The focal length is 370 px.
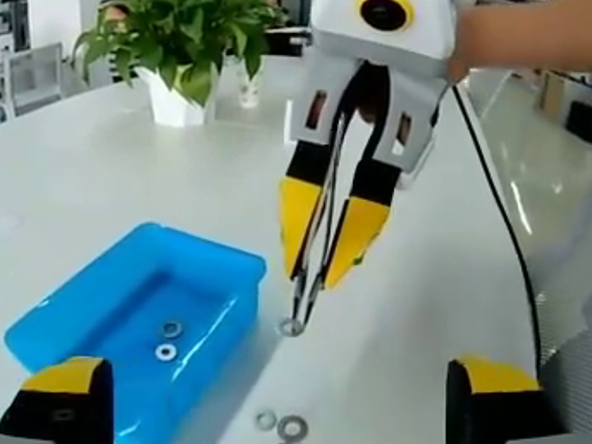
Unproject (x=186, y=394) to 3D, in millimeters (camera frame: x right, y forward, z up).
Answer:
(-66, 199, -107)

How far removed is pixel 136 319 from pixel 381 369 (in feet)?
0.641

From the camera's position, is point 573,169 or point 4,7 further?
point 4,7

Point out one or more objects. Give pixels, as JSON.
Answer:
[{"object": "small ring", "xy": [288, 326]}]

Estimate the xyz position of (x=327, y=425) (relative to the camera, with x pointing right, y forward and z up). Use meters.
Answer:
(0.022, 0.209, -0.132)

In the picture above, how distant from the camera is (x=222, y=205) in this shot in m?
0.438

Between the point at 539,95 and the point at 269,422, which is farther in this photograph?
the point at 539,95

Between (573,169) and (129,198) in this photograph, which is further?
(573,169)

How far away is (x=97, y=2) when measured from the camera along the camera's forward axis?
2.346 metres

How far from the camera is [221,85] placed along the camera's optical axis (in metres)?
1.063

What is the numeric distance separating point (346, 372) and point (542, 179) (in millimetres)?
3263

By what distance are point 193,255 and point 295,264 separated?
14.5cm

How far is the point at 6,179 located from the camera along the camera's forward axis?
0.466 metres

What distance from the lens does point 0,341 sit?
22.1 centimetres

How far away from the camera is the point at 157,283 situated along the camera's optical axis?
12.09 inches

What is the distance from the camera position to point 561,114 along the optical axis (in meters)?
4.008

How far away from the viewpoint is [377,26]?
0.509 feet

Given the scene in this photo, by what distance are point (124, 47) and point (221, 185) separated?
13.09 inches
